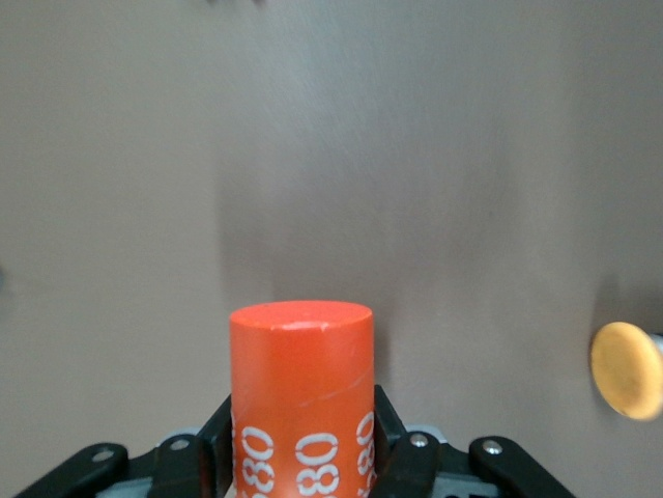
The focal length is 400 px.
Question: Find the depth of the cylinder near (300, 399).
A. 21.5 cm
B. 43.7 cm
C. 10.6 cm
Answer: C

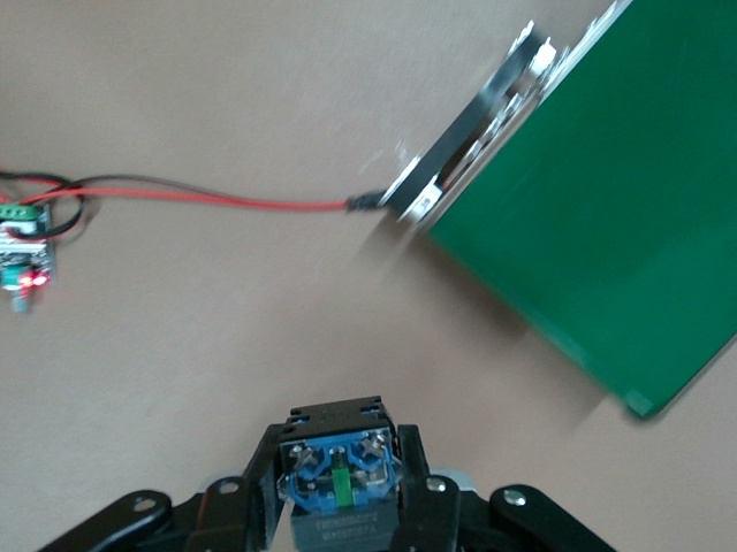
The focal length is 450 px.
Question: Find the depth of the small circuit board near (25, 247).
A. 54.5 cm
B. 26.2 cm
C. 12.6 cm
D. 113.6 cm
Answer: B

